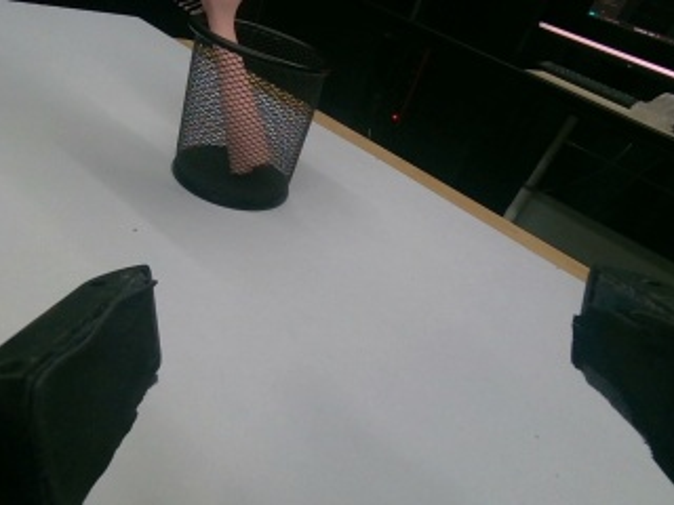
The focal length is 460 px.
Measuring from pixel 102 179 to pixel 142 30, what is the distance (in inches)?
14.81

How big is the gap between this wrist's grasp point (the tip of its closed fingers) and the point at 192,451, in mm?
98

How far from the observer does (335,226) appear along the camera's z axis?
32.8 cm

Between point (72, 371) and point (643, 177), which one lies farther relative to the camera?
point (643, 177)

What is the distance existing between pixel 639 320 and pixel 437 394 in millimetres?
163

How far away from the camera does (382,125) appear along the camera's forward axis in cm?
188.9

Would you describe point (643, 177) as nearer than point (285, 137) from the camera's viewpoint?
No

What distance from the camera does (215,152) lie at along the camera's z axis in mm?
280

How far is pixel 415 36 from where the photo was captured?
114.3 cm

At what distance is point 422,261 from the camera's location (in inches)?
12.88

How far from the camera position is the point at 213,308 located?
0.219 meters

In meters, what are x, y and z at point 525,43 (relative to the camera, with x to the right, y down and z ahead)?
(0.582, -0.648, 1.419)

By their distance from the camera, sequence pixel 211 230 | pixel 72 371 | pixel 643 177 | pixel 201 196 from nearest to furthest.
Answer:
pixel 72 371 → pixel 211 230 → pixel 201 196 → pixel 643 177

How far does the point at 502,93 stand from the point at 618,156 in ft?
1.412

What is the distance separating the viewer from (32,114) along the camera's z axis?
30.5 centimetres

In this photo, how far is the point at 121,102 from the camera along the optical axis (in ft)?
1.217

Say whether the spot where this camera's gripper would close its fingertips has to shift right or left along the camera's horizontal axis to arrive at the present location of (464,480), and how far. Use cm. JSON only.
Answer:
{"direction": "right", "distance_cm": 4.6}

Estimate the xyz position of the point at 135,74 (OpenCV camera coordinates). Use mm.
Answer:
(-192, -170, 430)

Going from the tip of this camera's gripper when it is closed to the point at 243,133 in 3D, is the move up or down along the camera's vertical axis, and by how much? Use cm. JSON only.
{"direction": "up", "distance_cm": 7.7}

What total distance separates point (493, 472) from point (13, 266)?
228 mm

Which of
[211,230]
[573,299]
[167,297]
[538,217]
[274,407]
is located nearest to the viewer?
[274,407]

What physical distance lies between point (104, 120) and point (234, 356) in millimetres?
235

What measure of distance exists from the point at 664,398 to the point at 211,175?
264 mm

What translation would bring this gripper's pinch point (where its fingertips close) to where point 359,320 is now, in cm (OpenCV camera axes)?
(0.5, 3.1, 13.8)

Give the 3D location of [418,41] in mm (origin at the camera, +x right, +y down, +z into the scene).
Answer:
(202, -530, 1145)

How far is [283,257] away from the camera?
0.897 feet

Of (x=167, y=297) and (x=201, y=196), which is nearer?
(x=167, y=297)
